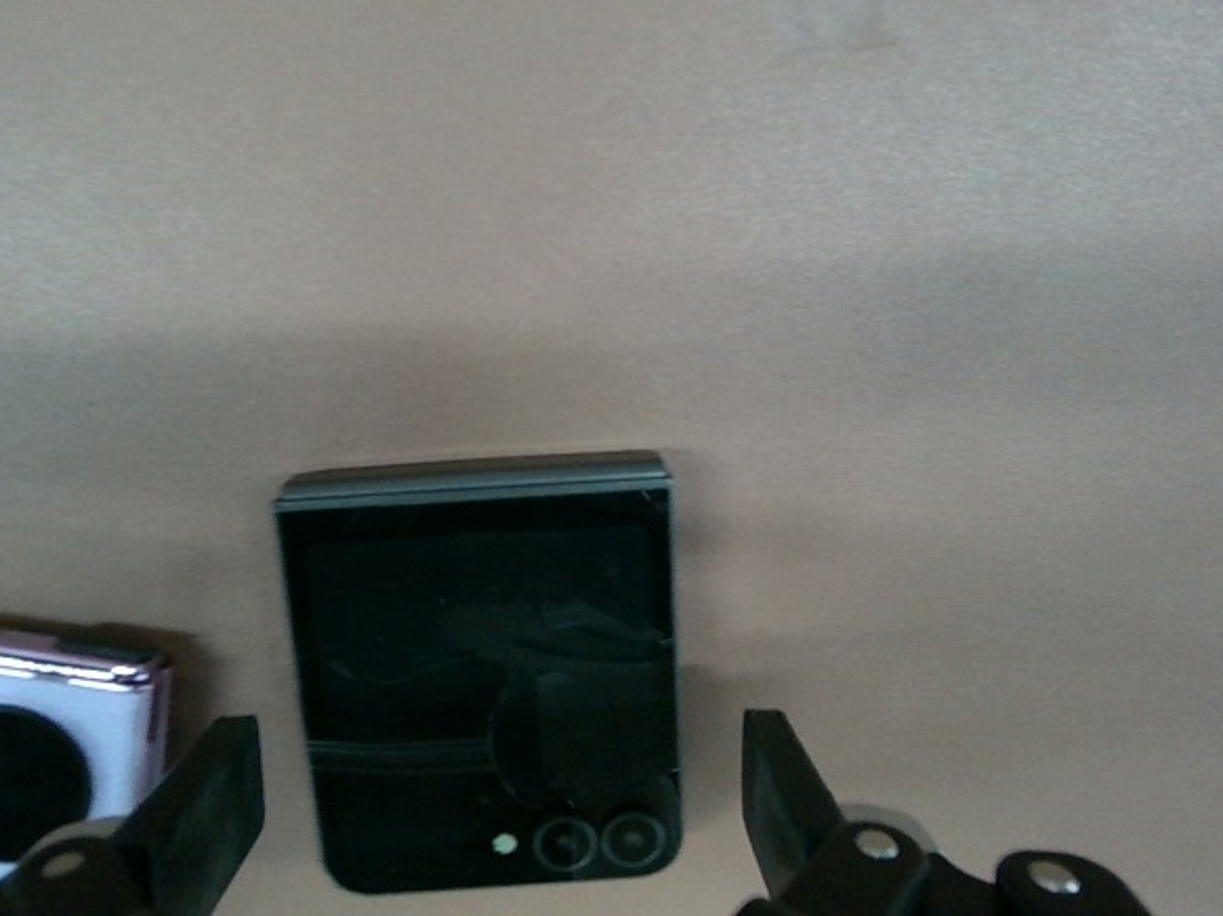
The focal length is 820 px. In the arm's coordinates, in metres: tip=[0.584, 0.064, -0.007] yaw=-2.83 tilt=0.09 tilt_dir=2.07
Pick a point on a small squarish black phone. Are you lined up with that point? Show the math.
Small squarish black phone: at (482, 675)
Spot straight below the gripper: (505, 728)
Gap right in the image ≈ -0.004 m
Gap up in the image ≈ 0.018 m
Image right, in the arm's axes = (cos(yaw), sin(yaw)) = (cos(-2.83), sin(-2.83)) = (-0.952, -0.307)
Image up, in the arm's axes = (-sin(yaw), cos(yaw)) = (0.307, -0.952)
Move = gap right × image right + gap up × image up = -0.004 × (-0.952, -0.307) + 0.018 × (0.307, -0.952) = (0.009, -0.016) m
New position = tip + move = (0.584, 0.064) + (0.009, -0.016) = (0.593, 0.048) m
Length of the move = √(0.009² + (-0.016)²) = 0.018 m
Lined up (within 0.02 m)? 0.018 < 0.02, so yes
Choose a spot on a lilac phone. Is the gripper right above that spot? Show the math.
Lilac phone: at (5, 769)
Spot straight below the gripper: (505, 728)
Gap right in the image ≈ -0.092 m
Gap up in the image ≈ 0.002 m
Image right, in the arm's axes = (cos(yaw), sin(yaw)) = (cos(-2.83), sin(-2.83)) = (-0.952, -0.307)
Image up, in the arm's axes = (-sin(yaw), cos(yaw)) = (0.307, -0.952)
Move = gap right × image right + gap up × image up = -0.092 × (-0.952, -0.307) + 0.002 × (0.307, -0.952) = (0.088, 0.026) m
New position = tip + move = (0.584, 0.064) + (0.088, 0.026) = (0.672, 0.090) m
Length of the move = √(0.088² + 0.026²) = 0.092 m
Lined up (within 0.02 m)? 0.092 ≥ 0.02, so no
